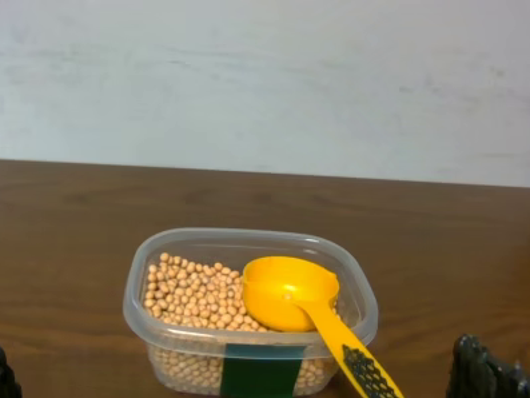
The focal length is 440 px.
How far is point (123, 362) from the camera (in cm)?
31.0
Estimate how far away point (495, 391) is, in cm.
7.6
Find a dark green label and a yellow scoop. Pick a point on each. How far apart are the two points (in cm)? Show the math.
Dark green label: pixel (262, 374), depth ≈ 26.5 cm
Yellow scoop: pixel (289, 293), depth ≈ 27.7 cm
Gap in the image plane ≈ 5.2 cm
Depth gap = 27.7 − 26.5 = 1.2 cm
Total distance = √(gap in the image plane² + depth gap²) = √(5.2² + 1.2²) = 5.3 cm
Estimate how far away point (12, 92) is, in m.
0.546
